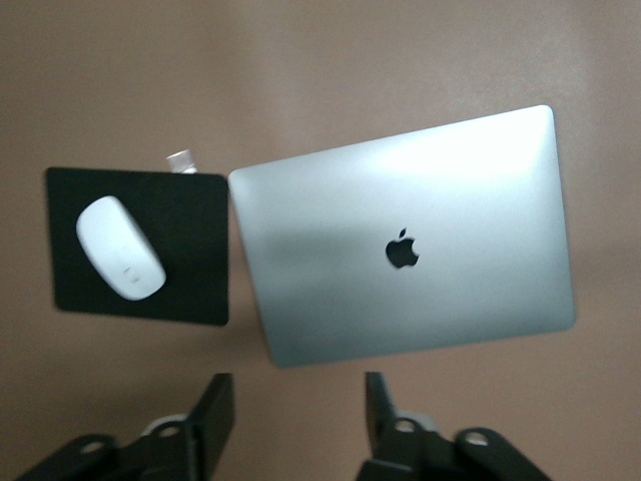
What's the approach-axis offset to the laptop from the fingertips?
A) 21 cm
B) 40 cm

A)

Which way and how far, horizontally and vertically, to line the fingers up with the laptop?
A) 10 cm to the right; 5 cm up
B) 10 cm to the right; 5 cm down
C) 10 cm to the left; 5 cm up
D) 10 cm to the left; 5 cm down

A)

